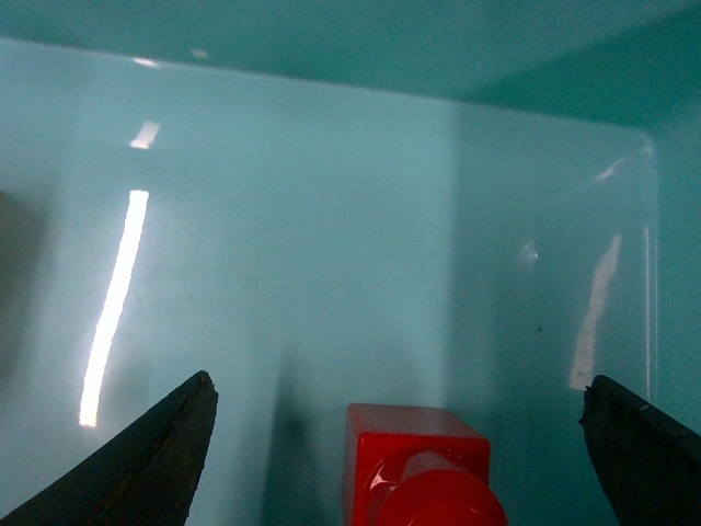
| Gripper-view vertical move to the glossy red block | down |
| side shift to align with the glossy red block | 0.4cm to the right |
